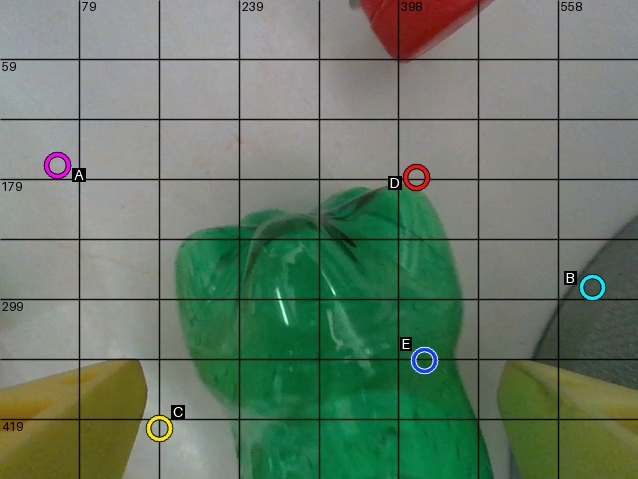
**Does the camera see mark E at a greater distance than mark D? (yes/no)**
no

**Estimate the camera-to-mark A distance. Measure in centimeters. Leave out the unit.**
10.9

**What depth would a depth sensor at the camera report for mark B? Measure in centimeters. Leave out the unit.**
12.8

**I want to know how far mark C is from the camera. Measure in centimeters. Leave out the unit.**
12.2

